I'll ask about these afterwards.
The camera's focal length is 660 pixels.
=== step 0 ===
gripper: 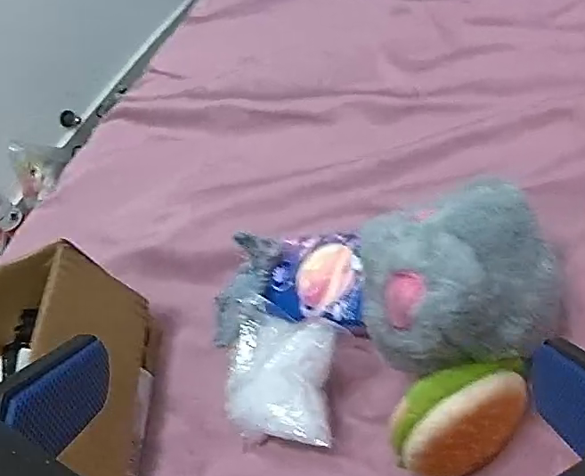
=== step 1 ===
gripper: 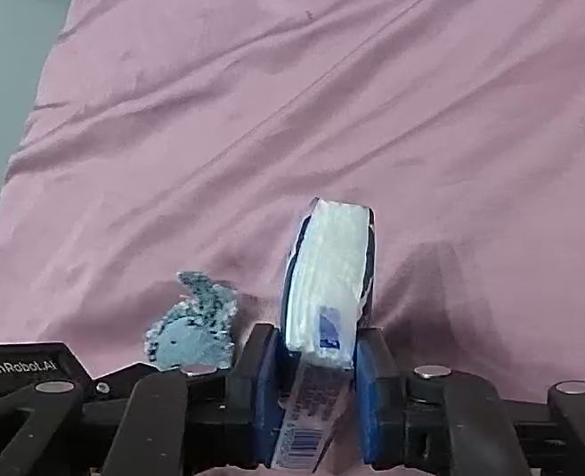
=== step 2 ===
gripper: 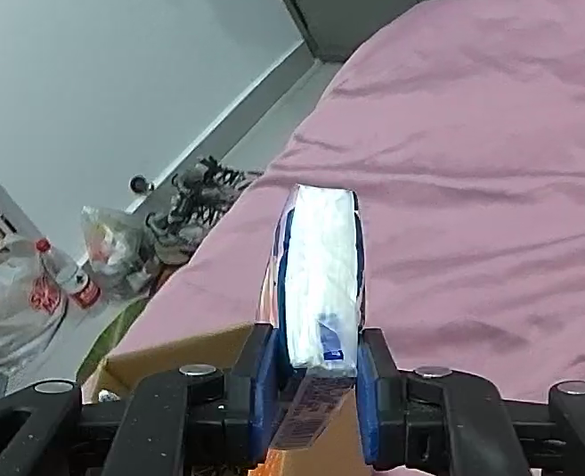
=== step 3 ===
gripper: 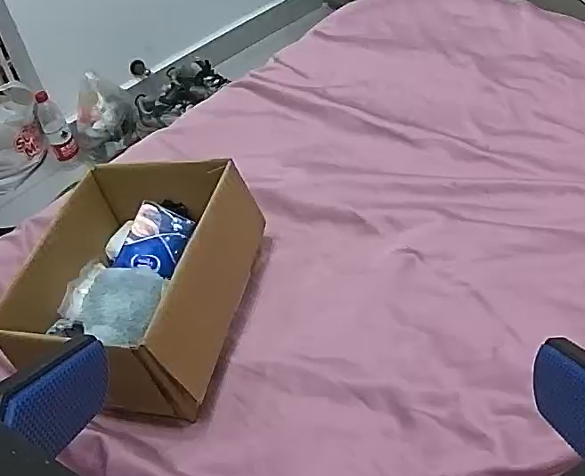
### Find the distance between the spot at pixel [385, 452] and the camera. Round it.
about 0.41 metres

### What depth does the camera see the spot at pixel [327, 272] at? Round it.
about 0.55 metres

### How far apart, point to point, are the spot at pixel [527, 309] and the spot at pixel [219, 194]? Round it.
about 0.25 metres

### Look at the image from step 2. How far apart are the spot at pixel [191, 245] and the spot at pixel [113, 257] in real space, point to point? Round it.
about 0.18 metres

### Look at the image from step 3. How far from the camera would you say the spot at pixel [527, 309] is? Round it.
about 0.47 metres

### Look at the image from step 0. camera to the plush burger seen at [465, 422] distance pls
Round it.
about 0.24 metres

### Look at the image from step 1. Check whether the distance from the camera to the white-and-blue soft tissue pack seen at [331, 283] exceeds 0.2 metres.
no

